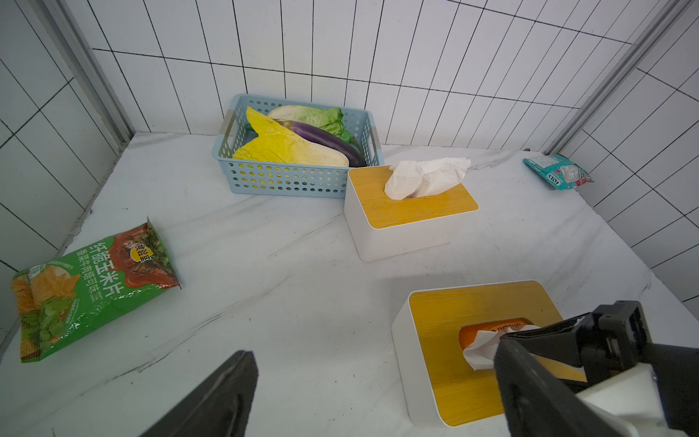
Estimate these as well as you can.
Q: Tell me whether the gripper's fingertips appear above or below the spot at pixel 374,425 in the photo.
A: Above
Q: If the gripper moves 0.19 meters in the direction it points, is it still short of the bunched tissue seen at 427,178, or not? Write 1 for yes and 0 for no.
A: 1
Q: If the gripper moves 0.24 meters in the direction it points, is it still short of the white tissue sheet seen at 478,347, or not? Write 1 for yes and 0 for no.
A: 0
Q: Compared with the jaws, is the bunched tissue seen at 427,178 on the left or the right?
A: Right
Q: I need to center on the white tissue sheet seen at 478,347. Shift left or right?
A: Right
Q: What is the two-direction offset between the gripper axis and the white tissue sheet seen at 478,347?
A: Right 0.129 meters, down 0.154 meters
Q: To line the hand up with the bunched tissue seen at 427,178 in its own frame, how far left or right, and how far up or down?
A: Right 0.101 meters, down 0.029 meters
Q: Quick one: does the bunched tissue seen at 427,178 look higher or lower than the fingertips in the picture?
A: Higher
